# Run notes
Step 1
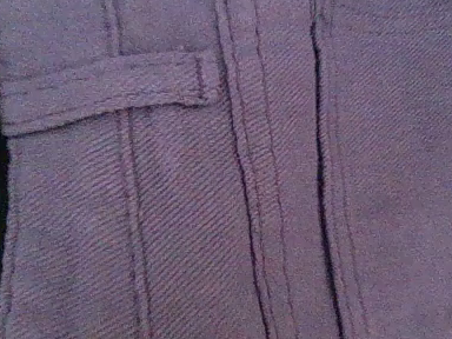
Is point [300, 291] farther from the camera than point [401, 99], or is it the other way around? Point [401, 99] sits farther back.
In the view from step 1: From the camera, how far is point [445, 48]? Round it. It's about 16 centimeters away.
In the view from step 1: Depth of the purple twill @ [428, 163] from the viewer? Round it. Roughly 14 centimeters.
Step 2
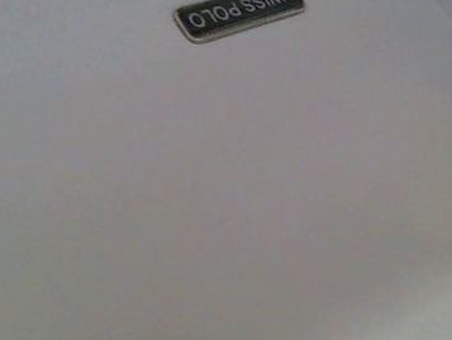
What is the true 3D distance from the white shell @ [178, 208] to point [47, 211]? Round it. Best guess: 3 centimeters.
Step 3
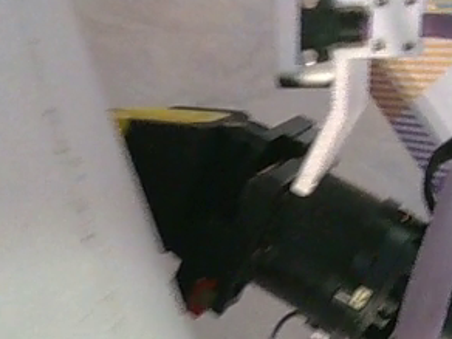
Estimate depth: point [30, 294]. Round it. The camera is 12 centimeters from point [30, 294].
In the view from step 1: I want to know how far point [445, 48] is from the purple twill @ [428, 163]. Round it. 4 centimeters or so.
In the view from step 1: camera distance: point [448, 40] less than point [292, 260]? No
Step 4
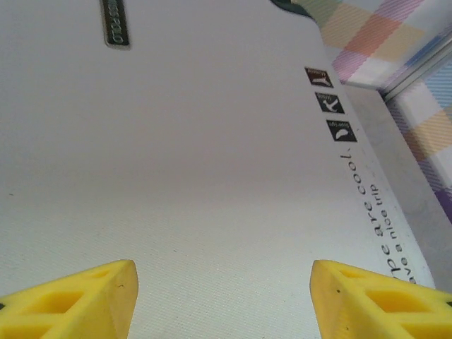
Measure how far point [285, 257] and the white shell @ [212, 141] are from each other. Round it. roughly 8 centimeters
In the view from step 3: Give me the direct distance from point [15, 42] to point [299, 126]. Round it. That's roughly 14 centimeters.
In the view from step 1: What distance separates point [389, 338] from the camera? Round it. Maybe 13 centimeters.
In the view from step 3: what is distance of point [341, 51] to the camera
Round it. About 21 centimeters.
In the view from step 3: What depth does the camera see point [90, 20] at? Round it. Approximately 51 centimeters.
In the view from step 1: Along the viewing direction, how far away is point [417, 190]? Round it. Around 14 centimeters.
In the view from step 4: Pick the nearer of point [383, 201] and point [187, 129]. Point [187, 129], it seems.
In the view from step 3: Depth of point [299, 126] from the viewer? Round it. I'd say 27 centimeters.
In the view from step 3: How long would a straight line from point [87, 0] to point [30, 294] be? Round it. Just about 44 centimeters.
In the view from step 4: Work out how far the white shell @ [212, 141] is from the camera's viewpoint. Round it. The white shell @ [212, 141] sits about 17 centimeters away.
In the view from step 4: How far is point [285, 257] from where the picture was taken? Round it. Somewhere near 15 centimeters.
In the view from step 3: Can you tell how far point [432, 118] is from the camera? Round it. Maybe 68 centimeters.
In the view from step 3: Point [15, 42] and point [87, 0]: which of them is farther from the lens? Point [87, 0] is the more distant one.
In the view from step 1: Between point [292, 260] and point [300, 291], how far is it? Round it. Approximately 1 centimeter.
